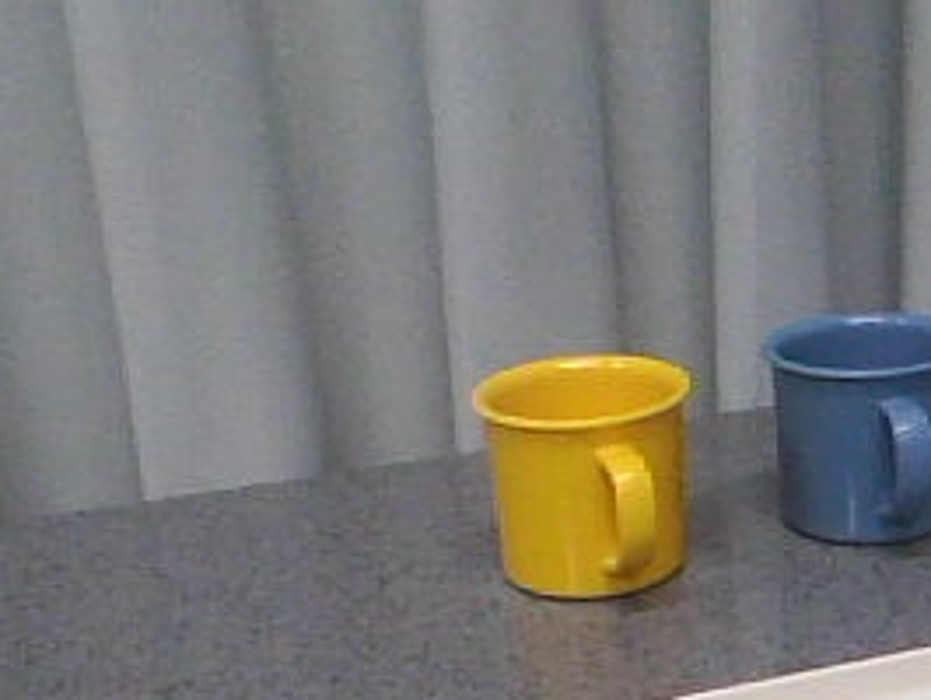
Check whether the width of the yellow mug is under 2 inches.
no
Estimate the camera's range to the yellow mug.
22.7 inches
